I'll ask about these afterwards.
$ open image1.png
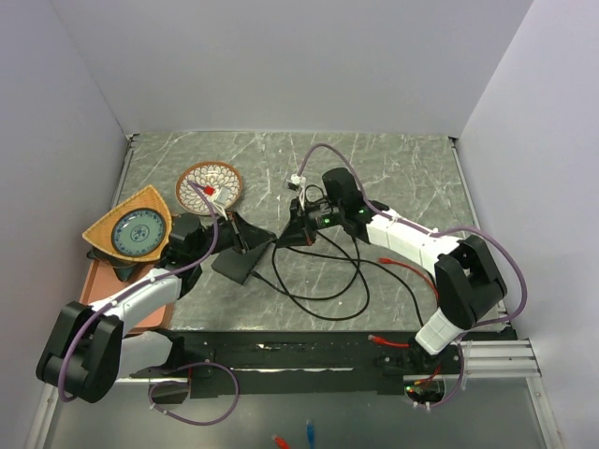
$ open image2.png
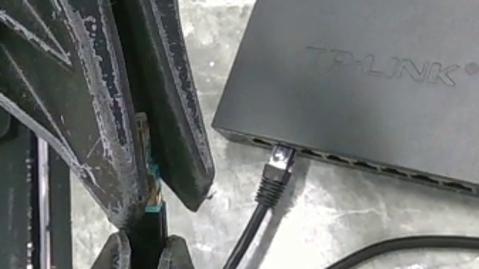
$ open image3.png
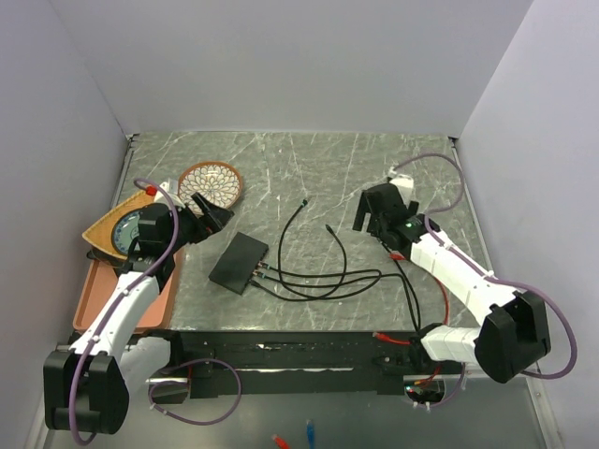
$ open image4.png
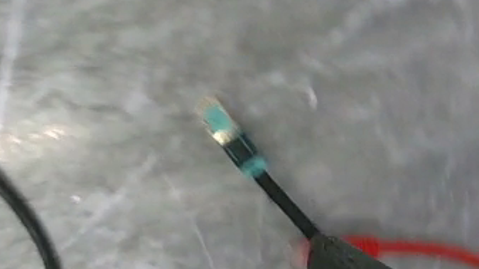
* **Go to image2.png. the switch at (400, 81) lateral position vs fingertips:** right: 118 mm
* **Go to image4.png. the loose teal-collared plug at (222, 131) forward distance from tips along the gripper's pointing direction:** 114 mm
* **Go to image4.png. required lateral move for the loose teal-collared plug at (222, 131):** right
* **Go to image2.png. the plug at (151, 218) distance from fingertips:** 21 mm
